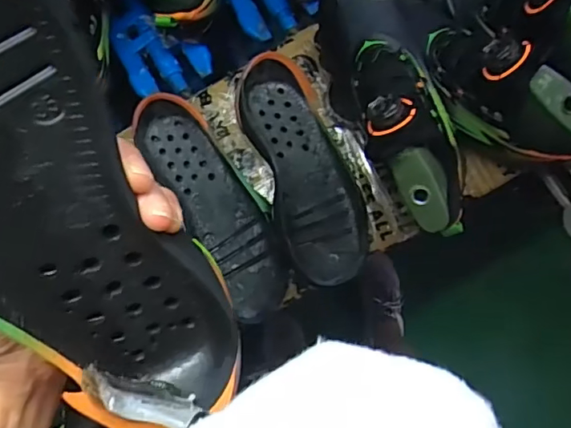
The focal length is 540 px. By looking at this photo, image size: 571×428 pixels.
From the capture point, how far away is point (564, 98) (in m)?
0.451

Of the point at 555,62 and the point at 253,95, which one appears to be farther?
the point at 253,95

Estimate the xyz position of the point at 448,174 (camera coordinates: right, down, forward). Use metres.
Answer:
(0.146, -0.035, 0.491)

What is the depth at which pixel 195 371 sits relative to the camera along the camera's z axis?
259 mm

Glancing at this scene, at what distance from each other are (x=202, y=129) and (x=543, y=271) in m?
0.967

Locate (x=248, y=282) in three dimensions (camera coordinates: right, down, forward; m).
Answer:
(-0.038, 0.069, 0.543)

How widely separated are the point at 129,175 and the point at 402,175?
291 millimetres

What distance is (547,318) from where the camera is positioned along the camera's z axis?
3.892 ft

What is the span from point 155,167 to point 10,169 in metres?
0.356

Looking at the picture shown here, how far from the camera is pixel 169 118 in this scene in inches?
21.69

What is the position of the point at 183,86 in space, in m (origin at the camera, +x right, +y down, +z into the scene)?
(-0.116, -0.145, 0.612)

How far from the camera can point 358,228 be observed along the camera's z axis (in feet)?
1.772

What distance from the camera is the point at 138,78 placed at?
1.988 ft

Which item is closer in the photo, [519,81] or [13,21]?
[13,21]

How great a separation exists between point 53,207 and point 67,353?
0.239 feet

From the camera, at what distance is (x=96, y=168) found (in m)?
0.201

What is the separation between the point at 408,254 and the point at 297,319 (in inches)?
14.01

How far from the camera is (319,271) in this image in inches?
20.35

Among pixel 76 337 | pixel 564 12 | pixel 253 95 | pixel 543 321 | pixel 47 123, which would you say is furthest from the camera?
pixel 543 321

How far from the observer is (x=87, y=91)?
18.4cm

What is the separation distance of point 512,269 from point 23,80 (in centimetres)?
125.6

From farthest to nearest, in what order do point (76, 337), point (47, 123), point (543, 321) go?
point (543, 321) → point (76, 337) → point (47, 123)

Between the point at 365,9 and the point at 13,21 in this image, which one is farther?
the point at 365,9
